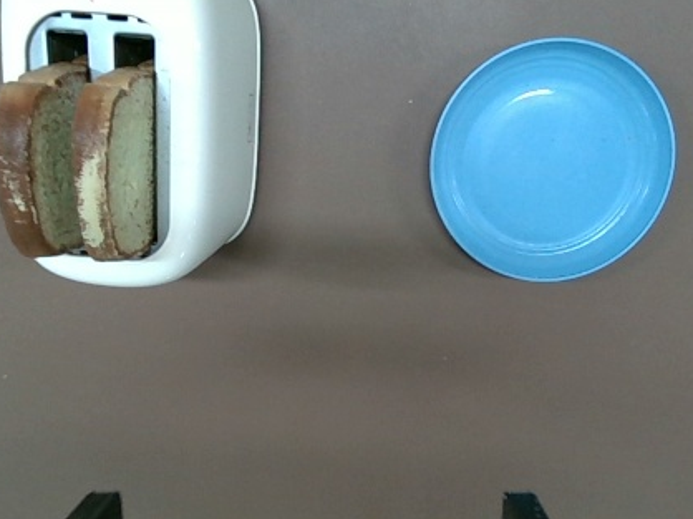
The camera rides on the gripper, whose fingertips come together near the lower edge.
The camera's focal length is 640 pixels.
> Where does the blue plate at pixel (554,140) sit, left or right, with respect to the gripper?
right
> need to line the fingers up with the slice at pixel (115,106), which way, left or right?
left
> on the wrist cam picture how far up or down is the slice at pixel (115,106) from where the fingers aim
up: 128 millimeters
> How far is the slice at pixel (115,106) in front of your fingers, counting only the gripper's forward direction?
approximately 183 millimeters
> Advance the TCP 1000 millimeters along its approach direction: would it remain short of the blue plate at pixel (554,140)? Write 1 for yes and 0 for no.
0
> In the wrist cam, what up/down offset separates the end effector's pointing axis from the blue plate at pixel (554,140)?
up: 132 millimeters
